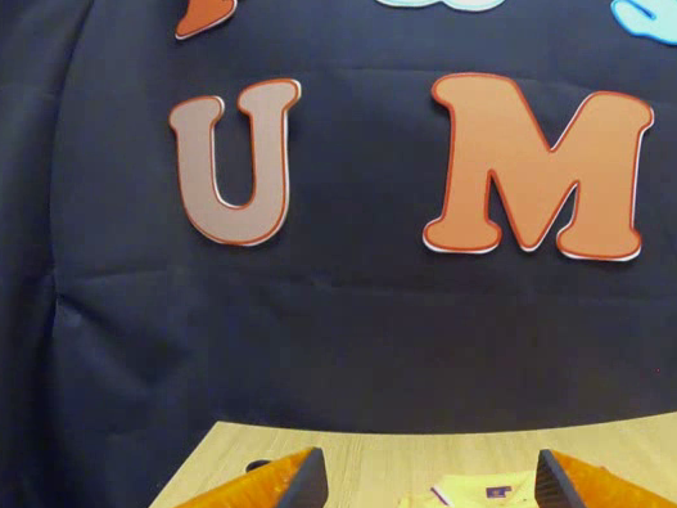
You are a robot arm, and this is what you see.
Input: If you measured straight from pixel (104, 335) to pixel (319, 467) with a ruler, what would you get? Report lengths in inches.
Output: 29.2 in
Input: How far off is pixel (392, 457) from whoever took this picture? Report lengths in inches.
Output: 24.3 in
Input: what is distance of pixel (319, 467) to the camera
Report lengths in inches.
Output: 5.4 in
Input: Where along the depth axis is pixel (298, 248), counting from the camera? Report lengths in inches.
Output: 26.5 in
Input: For this image, is pixel (104, 335) less than 70 in away from the camera? Write 1 for yes and 0 for no.
Output: 1
Input: camera to pixel (208, 444) distance pls
Report lengths in inches.
Output: 26.2 in
Input: Give the depth of pixel (337, 341) relative to the camera. Report lengths in inches.
Output: 27.0 in
